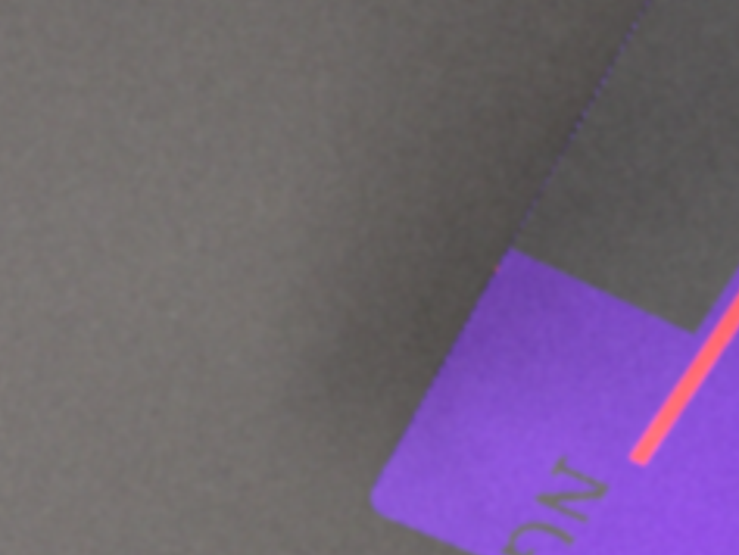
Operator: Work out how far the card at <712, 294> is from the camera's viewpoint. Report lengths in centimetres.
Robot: 12.2 cm
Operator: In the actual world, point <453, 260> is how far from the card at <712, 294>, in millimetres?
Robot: 33 mm
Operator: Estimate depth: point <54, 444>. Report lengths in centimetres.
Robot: 13.8 cm
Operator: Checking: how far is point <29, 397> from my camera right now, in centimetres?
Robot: 13.5 cm
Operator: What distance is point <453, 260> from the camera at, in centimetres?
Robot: 12.4 cm
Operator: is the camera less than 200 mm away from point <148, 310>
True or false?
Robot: true
